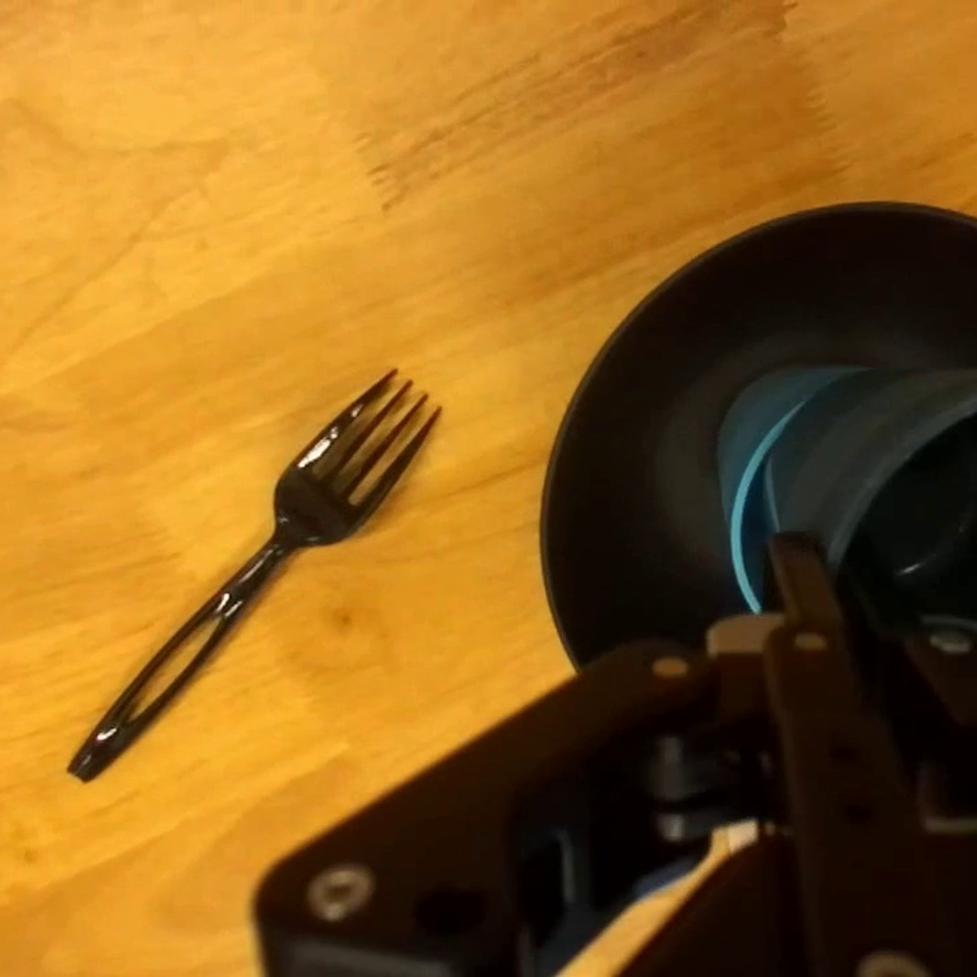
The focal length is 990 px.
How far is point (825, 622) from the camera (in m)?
0.134
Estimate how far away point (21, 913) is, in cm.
35.8
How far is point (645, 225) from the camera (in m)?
0.307
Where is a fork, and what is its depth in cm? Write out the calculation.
Position in the image: (288, 536)
Edges: (69, 764), (423, 393)
Span in the image = √((423 - 69)² + (764 - 393)²) = 513 px
Physical span ≈ 17.7 cm
Depth = focal length × physical span / span in the image = 990 × 17.7 / 513 = 34.2 cm
